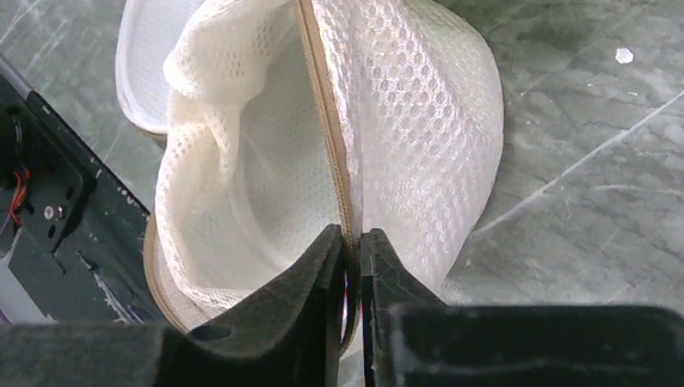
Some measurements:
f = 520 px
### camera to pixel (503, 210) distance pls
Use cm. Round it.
24 cm

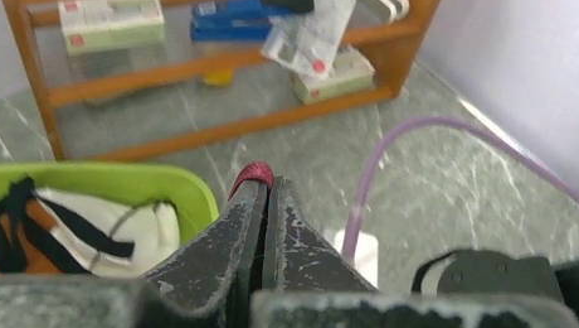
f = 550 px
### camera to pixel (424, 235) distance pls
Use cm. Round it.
72 cm

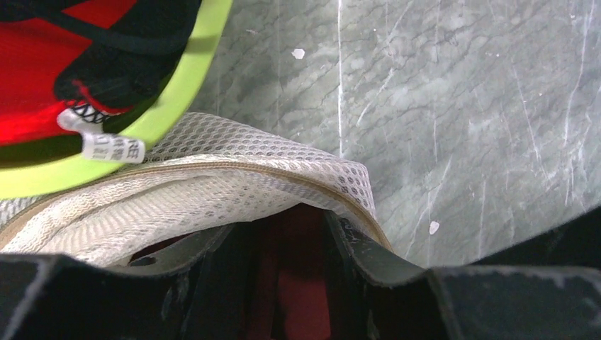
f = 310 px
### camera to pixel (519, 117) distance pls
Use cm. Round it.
25 cm

